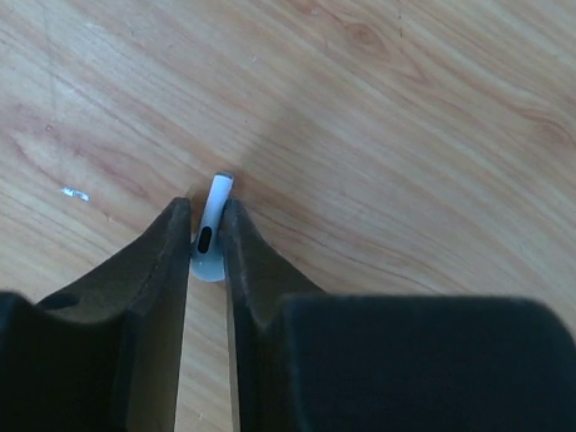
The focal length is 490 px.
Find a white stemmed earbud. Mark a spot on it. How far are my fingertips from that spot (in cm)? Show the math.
Where the fingertips would meet: at (206, 212), depth ≈ 14.9 cm
White stemmed earbud: at (208, 252), depth ≈ 14.6 cm
Ahead = object depth - fingertip depth = 14.6 - 14.9 = -0.3 cm
Right of the fingertips ≈ 0.1 cm
Down from the fingertips ≈ 1.2 cm
Straight-line distance = √(ahead² + right² + down²) = √((-0.3)² + 0.1² + 1.2²) = 1.2 cm
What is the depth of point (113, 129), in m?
0.150
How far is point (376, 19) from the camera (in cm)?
14.0
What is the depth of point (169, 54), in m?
0.145
